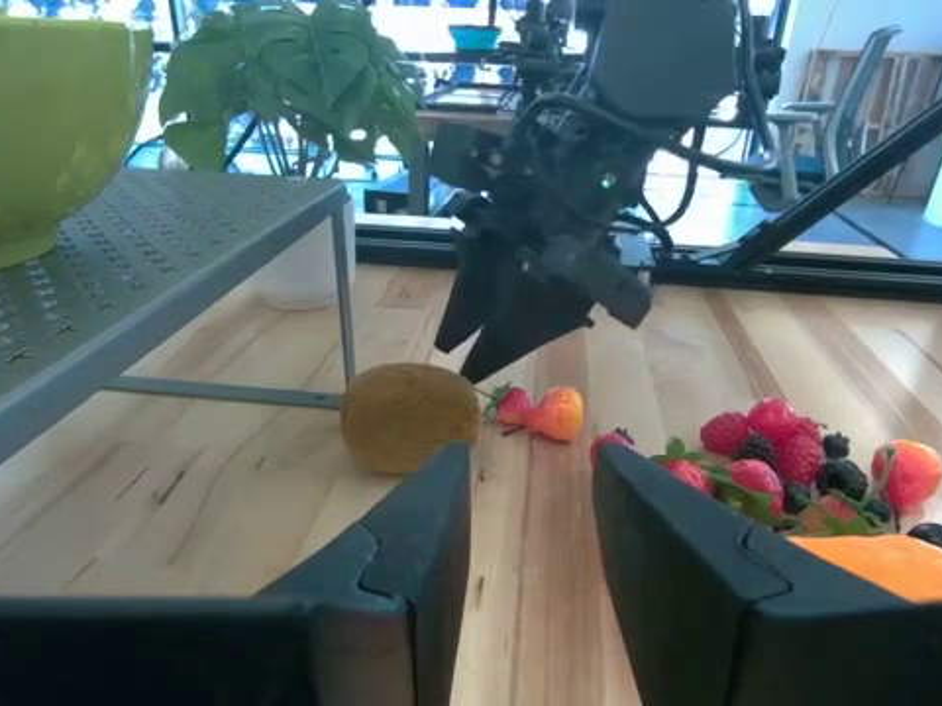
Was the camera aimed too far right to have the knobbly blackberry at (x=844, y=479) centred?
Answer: no
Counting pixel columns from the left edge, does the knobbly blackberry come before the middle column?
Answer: no
